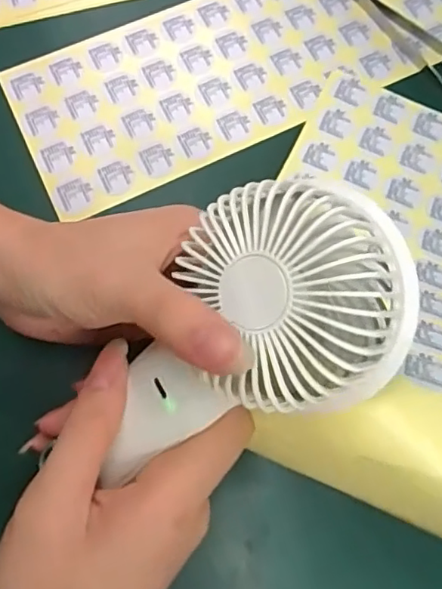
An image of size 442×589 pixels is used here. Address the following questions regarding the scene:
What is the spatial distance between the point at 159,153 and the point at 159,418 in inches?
6.26

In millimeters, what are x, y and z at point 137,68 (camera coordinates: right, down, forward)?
(-52, -143, 332)

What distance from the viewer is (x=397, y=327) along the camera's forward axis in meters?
0.200

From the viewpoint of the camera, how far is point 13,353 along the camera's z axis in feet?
1.103

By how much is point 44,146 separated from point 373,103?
20.1cm

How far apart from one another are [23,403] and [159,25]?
0.244m

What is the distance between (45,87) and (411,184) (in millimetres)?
227

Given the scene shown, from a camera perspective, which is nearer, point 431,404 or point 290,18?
point 431,404

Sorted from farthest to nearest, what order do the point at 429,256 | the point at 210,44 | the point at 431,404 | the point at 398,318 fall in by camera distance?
the point at 210,44
the point at 429,256
the point at 431,404
the point at 398,318

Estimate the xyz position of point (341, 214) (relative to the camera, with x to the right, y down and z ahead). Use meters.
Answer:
(0.043, -0.030, 0.201)

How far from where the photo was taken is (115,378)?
23.4 centimetres

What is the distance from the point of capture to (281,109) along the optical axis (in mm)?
332

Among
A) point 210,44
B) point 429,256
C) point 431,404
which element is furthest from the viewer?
point 210,44

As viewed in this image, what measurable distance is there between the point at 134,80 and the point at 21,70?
70 millimetres

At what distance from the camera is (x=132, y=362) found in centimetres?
24.0

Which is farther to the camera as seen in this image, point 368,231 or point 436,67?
point 436,67

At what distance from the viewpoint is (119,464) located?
0.233 meters

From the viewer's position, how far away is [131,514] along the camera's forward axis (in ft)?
0.708

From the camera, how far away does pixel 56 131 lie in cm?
32.3

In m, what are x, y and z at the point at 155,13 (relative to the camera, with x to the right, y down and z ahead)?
(-0.042, -0.182, 0.338)

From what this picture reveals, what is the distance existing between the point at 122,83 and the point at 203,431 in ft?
0.705

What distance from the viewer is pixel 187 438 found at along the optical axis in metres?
0.229
